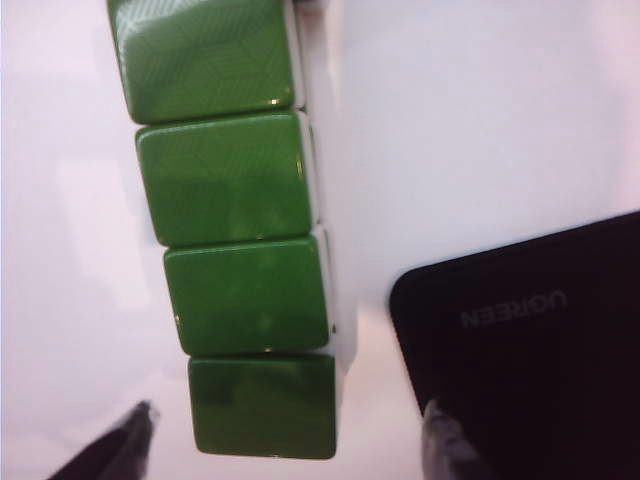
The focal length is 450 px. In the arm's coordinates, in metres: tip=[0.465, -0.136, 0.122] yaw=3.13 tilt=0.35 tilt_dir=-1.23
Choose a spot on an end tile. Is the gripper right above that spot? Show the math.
End tile: at (262, 405)
Going straight down, the gripper lands at: (311, 355)
Offset right in the picture ≈ -0.015 m
Offset up in the picture ≈ -0.017 m
Picture right, in the arm's axes = (cos(yaw), sin(yaw)) = (cos(3.13), sin(3.13)) = (-1.000, 0.012)
Picture up, in the arm's axes = (-sin(yaw), cos(yaw)) = (-0.012, -1.000)
Move = offset right * picture right + offset up * picture up = -0.015 * (-1.000, 0.012) + (-0.017) * (-0.012, -1.000) = (0.015, 0.017) m
Target = tip + move = (0.465, -0.136) + (0.015, 0.017) = (0.480, -0.119) m
Length of the move = sqrt(0.015^2 + 0.017^2) = 0.023 m
Lined up (within 0.02 m)? 0.023 >= 0.02, so no
